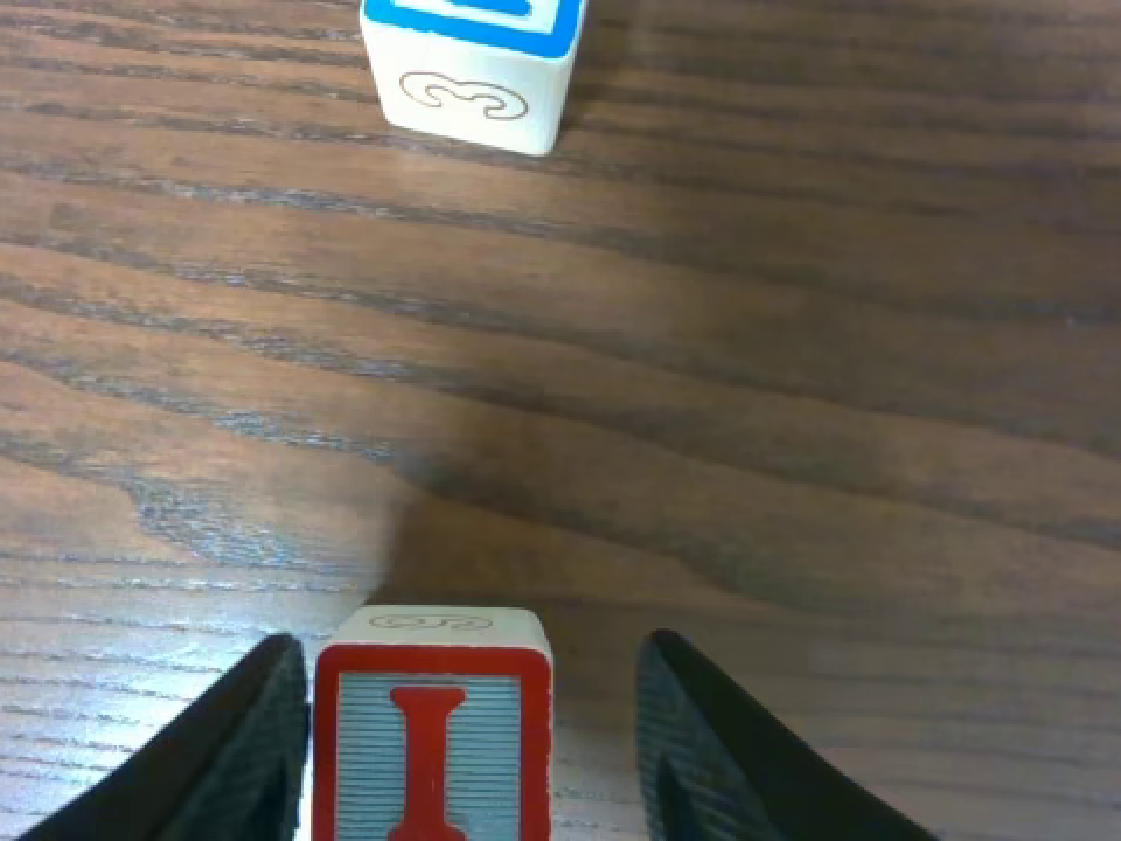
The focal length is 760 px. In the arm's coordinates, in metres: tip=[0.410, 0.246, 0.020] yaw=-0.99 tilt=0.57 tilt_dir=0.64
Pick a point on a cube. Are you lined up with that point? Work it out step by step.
Cube: pixel (435, 673)
Going straight down, the gripper lands at: (460, 695)
Error right in the picture: about -0.002 m
Error up in the picture: about 0.004 m
Picture right, in the arm's axes = (cos(yaw), sin(yaw)) = (cos(-0.99), sin(-0.99)) = (0.549, -0.836)
Picture up, in the arm's axes = (-sin(yaw), cos(yaw)) = (0.836, 0.549)
Move = error right * picture right + error up * picture up = -0.002 * (0.549, -0.836) + 0.004 * (0.836, 0.549) = (0.002, 0.004) m
Target = tip + move = (0.410, 0.246) + (0.002, 0.004) = (0.412, 0.250) m
Length of the move = sqrt(0.002^2 + 0.004^2) = 0.004 m
Lined up (within 0.02 m)? 0.004 < 0.02, so yes
